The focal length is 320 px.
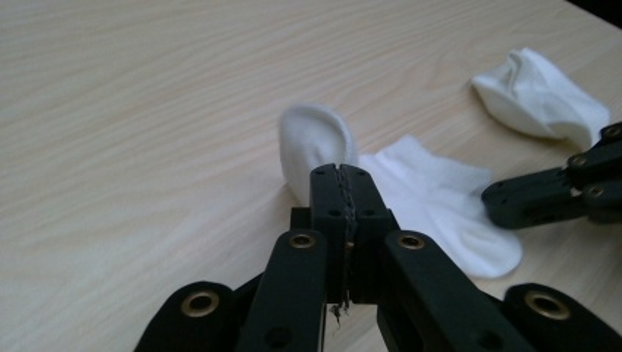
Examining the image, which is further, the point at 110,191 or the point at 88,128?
the point at 88,128

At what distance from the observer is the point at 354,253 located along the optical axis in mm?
80

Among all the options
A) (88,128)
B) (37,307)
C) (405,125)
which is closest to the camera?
(37,307)

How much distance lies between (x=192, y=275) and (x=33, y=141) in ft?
0.408

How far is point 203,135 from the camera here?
19.7 cm

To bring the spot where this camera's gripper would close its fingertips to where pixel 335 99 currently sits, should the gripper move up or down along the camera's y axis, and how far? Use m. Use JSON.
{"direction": "up", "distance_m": 0.064}

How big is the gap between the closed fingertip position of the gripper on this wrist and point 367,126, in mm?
118

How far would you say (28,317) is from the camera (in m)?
0.130

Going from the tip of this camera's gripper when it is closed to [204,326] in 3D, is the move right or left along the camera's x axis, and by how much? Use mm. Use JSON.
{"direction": "left", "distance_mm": 28}

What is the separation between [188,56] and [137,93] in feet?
0.164

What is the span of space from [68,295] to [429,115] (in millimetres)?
237

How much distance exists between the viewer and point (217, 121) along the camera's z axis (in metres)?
0.205

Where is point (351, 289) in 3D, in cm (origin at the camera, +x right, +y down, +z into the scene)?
(1.0, 2.8, 8.0)

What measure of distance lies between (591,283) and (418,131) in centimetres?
13.0

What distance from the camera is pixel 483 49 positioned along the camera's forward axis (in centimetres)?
30.0

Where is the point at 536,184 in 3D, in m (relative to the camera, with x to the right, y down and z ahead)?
(0.117, 0.004, 0.165)

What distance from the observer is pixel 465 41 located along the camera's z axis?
304 millimetres

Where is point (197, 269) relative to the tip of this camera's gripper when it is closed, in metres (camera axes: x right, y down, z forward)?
(-0.064, 0.037, 0.037)

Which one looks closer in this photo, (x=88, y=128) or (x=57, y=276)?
(x=57, y=276)

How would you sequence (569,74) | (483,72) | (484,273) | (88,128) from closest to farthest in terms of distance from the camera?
(484,273) → (88,128) → (483,72) → (569,74)

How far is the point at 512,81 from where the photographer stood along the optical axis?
24.1cm

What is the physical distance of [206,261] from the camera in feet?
0.502

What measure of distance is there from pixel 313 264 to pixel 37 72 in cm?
24.7

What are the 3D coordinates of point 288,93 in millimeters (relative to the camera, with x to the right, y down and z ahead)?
(-17, -60, 229)

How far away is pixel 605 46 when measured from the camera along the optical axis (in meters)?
0.336

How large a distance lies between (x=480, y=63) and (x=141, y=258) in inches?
11.94

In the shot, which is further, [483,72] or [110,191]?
[483,72]
